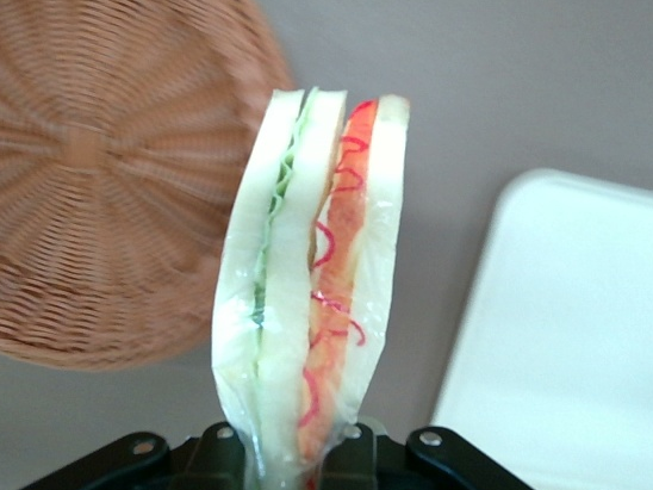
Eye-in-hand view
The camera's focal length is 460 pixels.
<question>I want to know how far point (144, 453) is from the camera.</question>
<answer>It's 10.9 centimeters away.</answer>
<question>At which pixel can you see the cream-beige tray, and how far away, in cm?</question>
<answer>(598, 336), 36.5 centimeters</answer>
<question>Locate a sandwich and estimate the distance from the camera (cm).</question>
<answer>(310, 277), 11.9 centimeters</answer>
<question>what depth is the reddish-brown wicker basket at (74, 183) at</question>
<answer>About 32.7 centimeters from the camera.</answer>
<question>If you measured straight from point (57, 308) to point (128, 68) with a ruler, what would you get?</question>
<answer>roughly 17.8 centimeters</answer>
